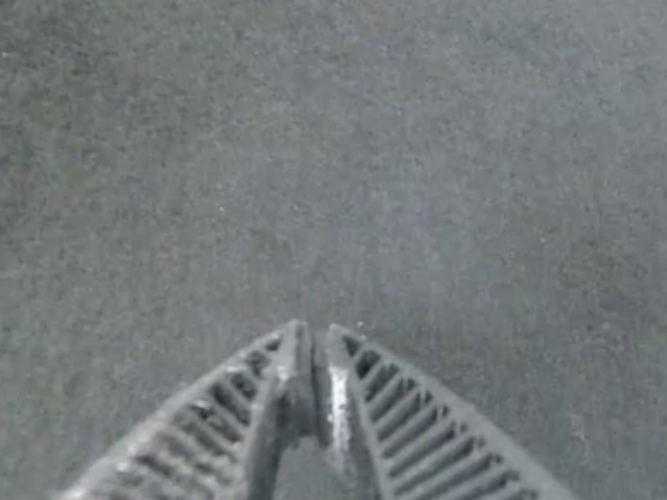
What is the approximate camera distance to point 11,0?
184 millimetres

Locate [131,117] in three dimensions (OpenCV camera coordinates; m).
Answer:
(-0.046, -0.030, 0.179)

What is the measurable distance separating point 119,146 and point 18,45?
33mm

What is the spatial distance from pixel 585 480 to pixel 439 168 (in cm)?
7.9

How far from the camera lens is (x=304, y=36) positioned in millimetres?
196

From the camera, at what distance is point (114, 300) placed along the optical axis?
164 mm

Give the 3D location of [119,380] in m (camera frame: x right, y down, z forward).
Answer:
(-0.042, 0.026, 0.158)

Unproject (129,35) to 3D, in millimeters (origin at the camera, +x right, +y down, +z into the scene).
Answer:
(-48, -51, 187)

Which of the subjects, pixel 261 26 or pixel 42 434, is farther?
pixel 261 26

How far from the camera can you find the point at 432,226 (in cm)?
18.4

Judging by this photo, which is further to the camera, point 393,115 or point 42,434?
point 393,115

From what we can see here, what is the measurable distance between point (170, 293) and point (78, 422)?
31 millimetres

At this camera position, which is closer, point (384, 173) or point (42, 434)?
point (42, 434)

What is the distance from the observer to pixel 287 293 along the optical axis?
171mm

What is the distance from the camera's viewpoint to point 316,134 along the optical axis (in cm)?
18.7

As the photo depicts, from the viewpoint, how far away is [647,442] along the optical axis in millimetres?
175

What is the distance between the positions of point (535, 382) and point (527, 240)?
1.38 inches

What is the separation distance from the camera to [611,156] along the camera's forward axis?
0.202 m

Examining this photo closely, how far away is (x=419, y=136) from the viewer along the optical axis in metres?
0.192

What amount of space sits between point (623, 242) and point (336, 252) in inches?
2.92
